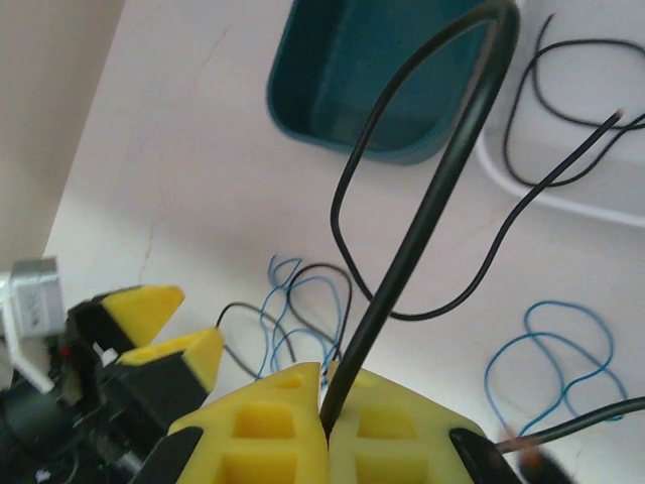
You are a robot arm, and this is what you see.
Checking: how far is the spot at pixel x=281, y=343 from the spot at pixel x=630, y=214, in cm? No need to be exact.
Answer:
30 cm
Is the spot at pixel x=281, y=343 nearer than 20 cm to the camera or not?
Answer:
nope
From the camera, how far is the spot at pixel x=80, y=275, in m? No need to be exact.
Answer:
0.52 m
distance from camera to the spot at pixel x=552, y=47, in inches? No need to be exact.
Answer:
12 in
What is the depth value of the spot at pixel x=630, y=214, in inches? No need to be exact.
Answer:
11 in
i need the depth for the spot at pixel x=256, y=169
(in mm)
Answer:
419 mm
